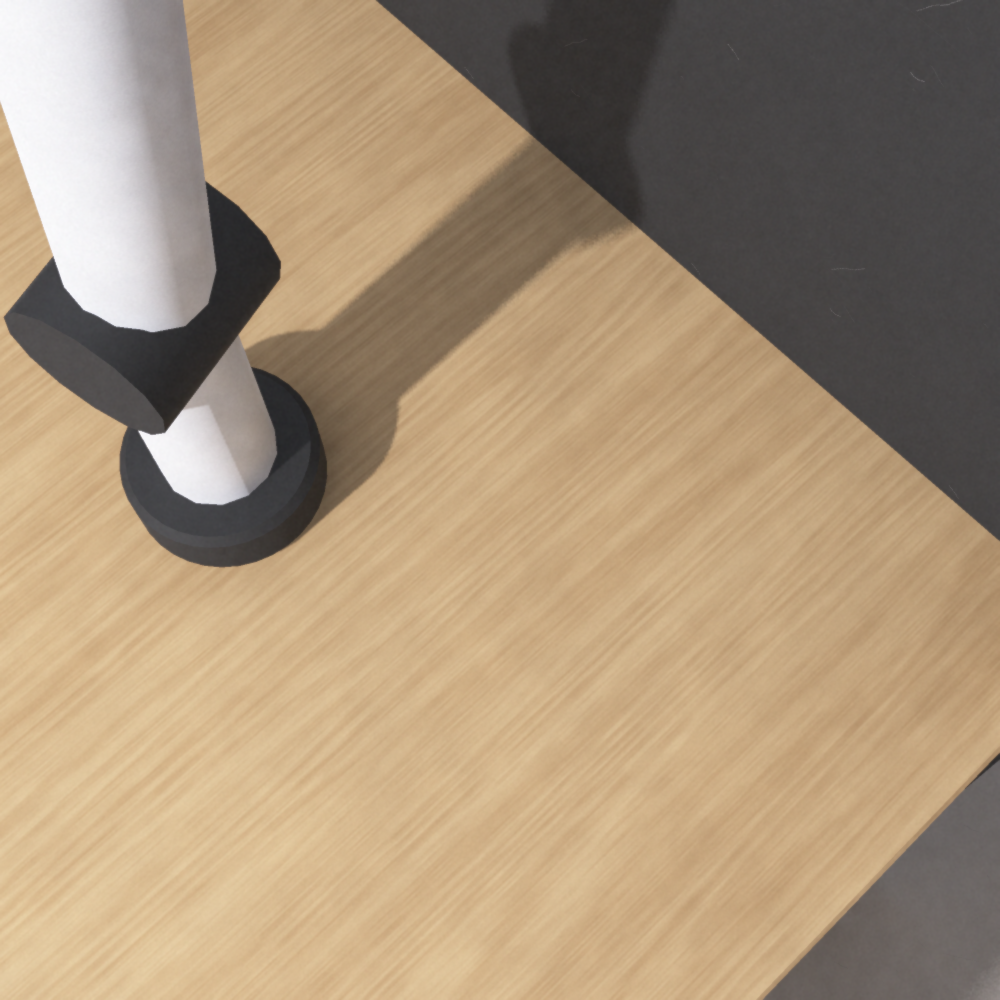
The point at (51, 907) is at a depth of 702 millimeters.
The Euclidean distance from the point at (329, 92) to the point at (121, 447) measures 249 millimeters.
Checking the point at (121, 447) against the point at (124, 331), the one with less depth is the point at (124, 331).
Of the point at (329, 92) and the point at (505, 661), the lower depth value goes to the point at (505, 661).
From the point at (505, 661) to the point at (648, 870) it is 118 millimeters.
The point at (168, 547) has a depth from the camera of 754 millimeters.
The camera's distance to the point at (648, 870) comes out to 702 millimeters.
